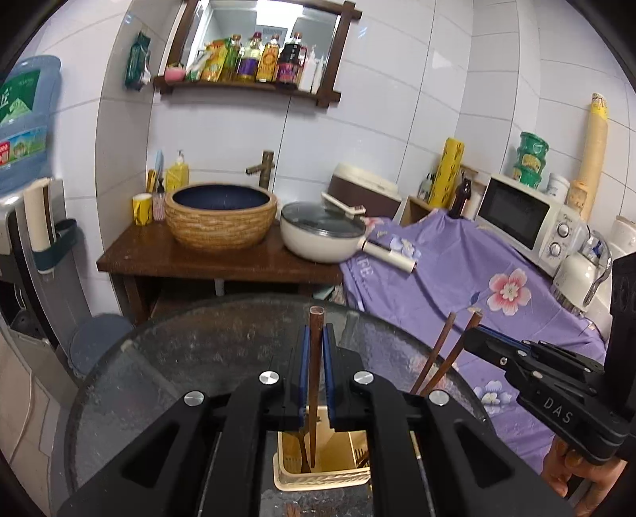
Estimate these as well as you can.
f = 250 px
Estimate how far from the lens pixel (x=330, y=249) is. 71.7 cm.
Are the camera and the beige holder at pixel (x=322, y=473) separated by more than 10 cm? Yes.
Tell me the distance between pixel (x=110, y=304) and pixel (x=222, y=80). 93.2 cm.
What's the distance to pixel (x=110, y=304) from the camera position? 66.2 cm.
